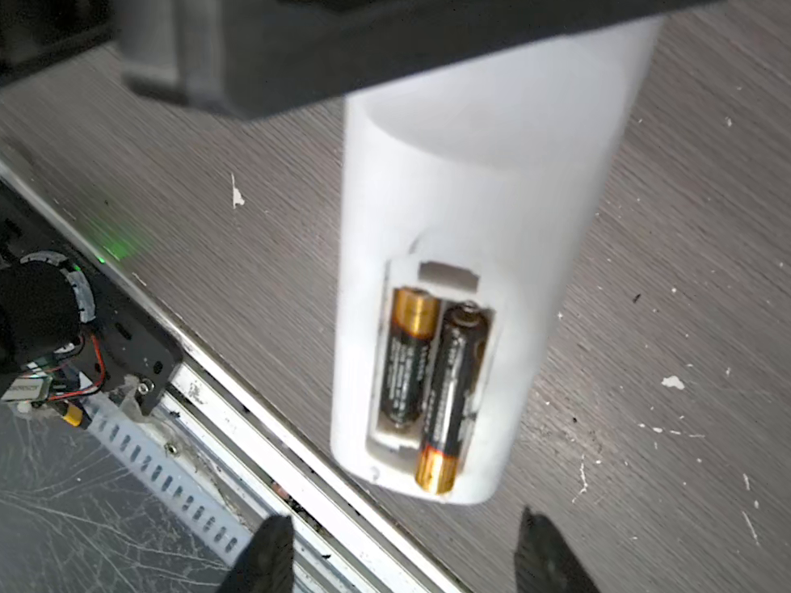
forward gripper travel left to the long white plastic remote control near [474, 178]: 1.0 in
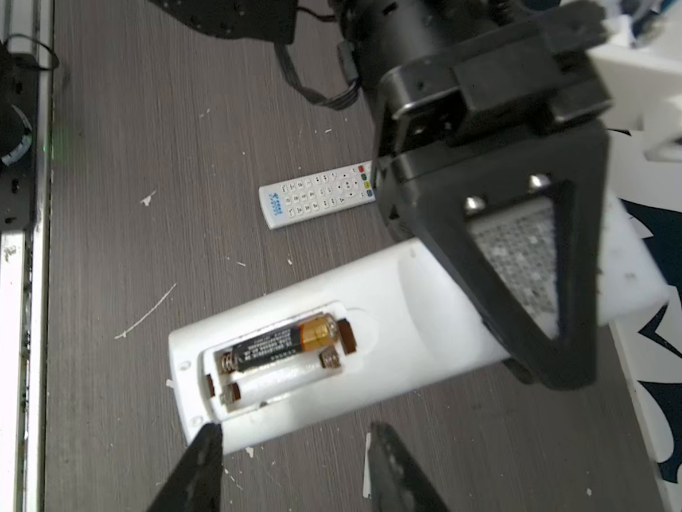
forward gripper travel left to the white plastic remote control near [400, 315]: 1.9 in
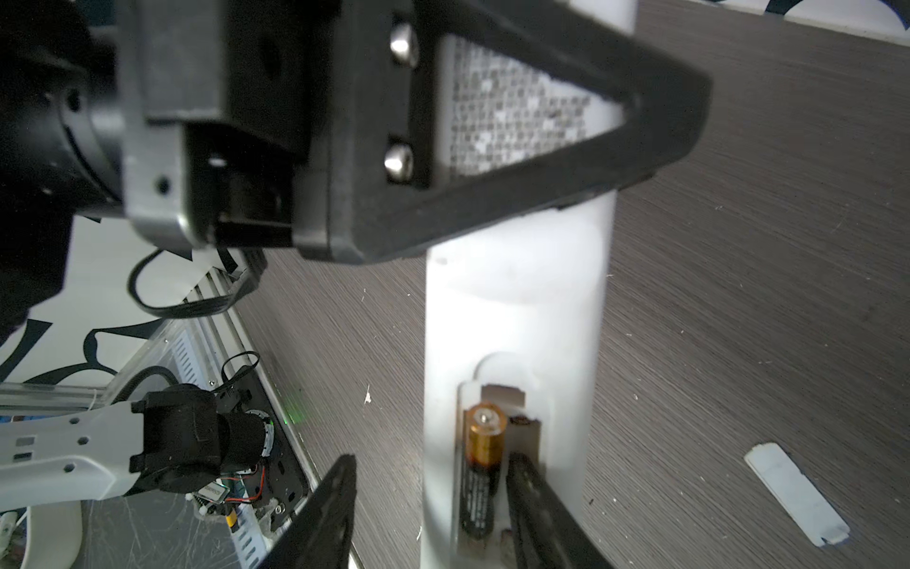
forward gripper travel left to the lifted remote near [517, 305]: 0.4 in
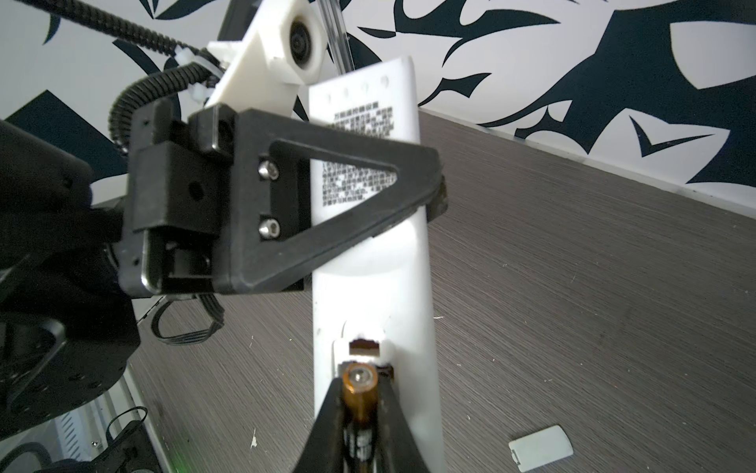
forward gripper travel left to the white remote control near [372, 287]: 0.7 in
